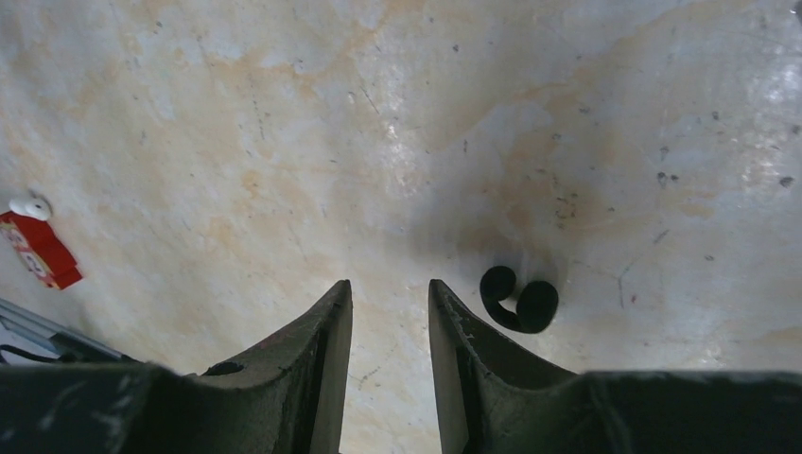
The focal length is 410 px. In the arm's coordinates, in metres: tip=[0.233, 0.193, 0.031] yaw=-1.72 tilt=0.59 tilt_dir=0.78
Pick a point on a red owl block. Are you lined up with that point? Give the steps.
Red owl block: at (48, 260)
Where the gripper would land: (413, 260)
Offset right in the image ≈ -0.323 m
Offset up in the image ≈ -0.099 m
Image right, in the arm's axes = (cos(yaw), sin(yaw)) = (cos(-1.72), sin(-1.72)) = (-0.149, -0.989)
Image up, in the arm's axes = (-sin(yaw), cos(yaw)) = (0.989, -0.149)
Move = offset right · image right + offset up · image up = -0.323 · (-0.149, -0.989) + (-0.099) · (0.989, -0.149) = (-0.050, 0.334) m
Target = tip + move = (0.233, 0.193) + (-0.050, 0.334) = (0.183, 0.527) m
Distance to move = √((-0.050)² + 0.334²) = 0.338 m
Lined up (within 0.02 m)? 0.338 ≥ 0.02, so no
